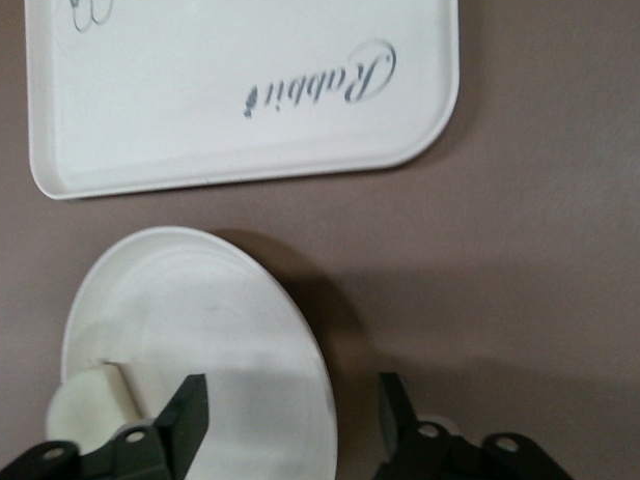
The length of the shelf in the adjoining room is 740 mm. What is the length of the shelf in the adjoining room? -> The shelf in the adjoining room is 740 mm long.
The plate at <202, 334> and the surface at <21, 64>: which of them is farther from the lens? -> the surface at <21, 64>
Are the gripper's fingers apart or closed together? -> Apart
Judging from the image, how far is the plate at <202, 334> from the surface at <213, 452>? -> ~6.8 cm
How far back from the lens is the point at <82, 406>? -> ~24.9 cm
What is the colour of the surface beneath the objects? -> Greyish brown
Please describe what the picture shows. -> Two black gripper fingers are positioned over a brownish surface holding a round white plate with a pale object at its edge, near a white rectangular tray with printed lettering.
